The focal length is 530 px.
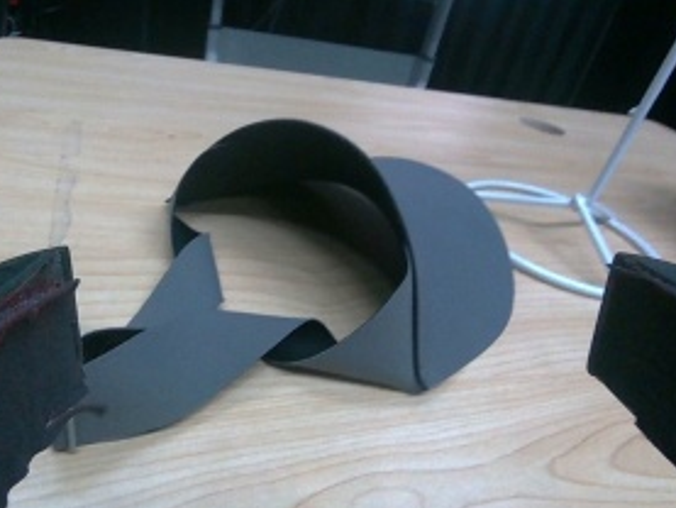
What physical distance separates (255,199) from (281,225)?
29mm

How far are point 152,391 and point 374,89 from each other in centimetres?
48.3

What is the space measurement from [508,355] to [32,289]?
0.699 feet

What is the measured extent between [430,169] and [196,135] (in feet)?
0.532

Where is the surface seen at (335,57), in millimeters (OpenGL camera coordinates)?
(-12, 674, -1823)

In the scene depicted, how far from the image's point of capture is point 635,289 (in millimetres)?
88

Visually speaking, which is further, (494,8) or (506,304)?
(494,8)

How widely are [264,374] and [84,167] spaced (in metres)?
0.179

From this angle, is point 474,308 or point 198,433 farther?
point 474,308

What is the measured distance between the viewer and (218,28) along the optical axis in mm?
1605

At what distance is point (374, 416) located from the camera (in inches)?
7.61

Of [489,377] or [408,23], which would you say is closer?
[489,377]

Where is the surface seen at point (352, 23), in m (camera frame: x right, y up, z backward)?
(0.053, 0.905, -2.089)

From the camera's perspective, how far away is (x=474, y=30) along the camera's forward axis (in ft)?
7.776

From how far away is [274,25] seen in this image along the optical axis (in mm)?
1986

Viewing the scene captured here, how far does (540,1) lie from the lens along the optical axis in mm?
2374

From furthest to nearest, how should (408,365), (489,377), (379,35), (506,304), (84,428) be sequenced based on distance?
(379,35)
(506,304)
(489,377)
(408,365)
(84,428)

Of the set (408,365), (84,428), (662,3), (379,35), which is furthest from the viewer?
(379,35)

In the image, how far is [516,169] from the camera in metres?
0.458

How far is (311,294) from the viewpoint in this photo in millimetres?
245

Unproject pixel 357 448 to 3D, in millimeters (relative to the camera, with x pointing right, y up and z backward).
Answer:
(6, -65, -180)

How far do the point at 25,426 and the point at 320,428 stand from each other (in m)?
0.125

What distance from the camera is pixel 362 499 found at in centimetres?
16.4
